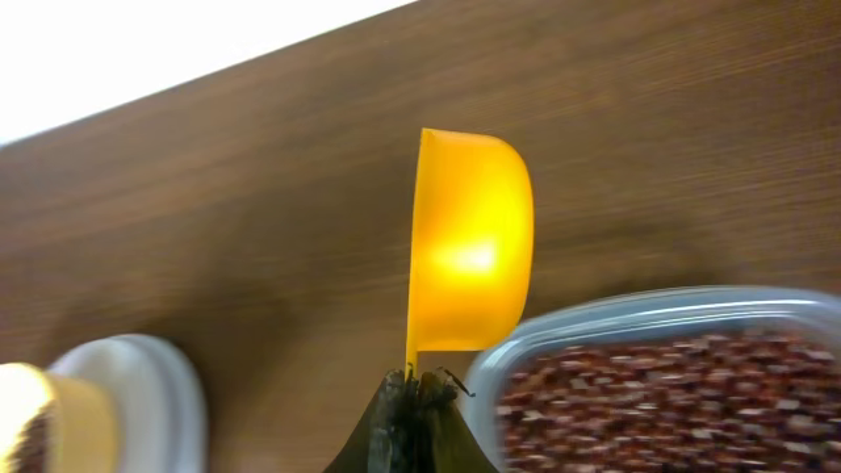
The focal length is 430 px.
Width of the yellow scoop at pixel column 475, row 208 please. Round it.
3 cm
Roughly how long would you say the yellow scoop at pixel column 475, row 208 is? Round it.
5 cm
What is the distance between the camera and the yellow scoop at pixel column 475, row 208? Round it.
10 cm
